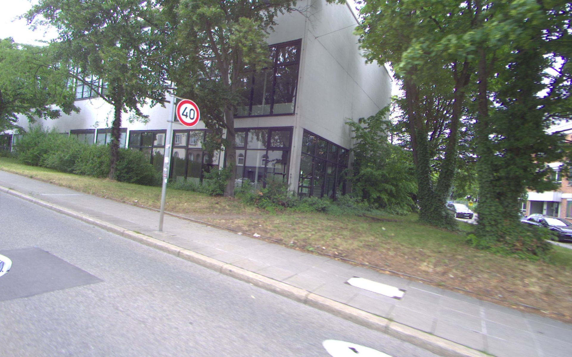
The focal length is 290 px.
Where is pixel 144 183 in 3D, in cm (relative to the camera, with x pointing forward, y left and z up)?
(1686, 822, 18)

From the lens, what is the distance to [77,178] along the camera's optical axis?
49.2 ft

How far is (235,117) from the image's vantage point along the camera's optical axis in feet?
51.6

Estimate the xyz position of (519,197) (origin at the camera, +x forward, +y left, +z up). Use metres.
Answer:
(7.51, -5.93, -0.28)

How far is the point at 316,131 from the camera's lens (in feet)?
49.8

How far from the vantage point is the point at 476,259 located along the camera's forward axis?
6103 mm

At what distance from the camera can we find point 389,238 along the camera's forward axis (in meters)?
7.86

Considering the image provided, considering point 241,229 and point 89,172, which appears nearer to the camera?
point 241,229

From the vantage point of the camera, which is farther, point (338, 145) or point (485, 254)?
point (338, 145)

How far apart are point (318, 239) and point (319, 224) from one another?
5.35 feet

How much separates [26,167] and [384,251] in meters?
23.0

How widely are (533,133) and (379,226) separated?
483 cm

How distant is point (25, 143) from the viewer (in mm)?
20974

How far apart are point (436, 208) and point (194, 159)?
2029cm

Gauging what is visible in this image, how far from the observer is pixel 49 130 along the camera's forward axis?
23.1 meters

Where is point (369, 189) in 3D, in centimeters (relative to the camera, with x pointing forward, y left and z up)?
(1769, -497, -15)

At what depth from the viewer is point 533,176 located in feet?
22.7

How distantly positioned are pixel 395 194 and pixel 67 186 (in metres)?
16.2

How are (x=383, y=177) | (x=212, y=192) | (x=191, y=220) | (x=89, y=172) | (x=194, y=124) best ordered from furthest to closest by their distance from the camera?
(x=383, y=177), (x=89, y=172), (x=212, y=192), (x=191, y=220), (x=194, y=124)

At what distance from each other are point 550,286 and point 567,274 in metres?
1.49

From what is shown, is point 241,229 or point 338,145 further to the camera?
point 338,145

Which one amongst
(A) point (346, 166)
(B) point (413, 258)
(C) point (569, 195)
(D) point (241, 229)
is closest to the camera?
(B) point (413, 258)

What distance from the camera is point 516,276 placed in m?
5.28
